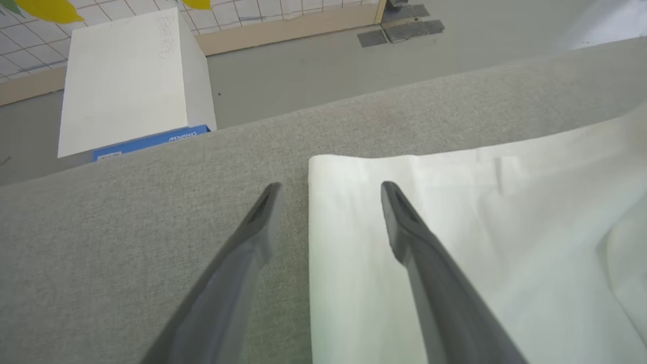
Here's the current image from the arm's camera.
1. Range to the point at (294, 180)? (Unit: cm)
15.4
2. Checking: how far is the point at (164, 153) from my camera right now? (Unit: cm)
16.5
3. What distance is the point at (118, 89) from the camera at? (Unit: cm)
41.9
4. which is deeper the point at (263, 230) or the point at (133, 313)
point at (133, 313)
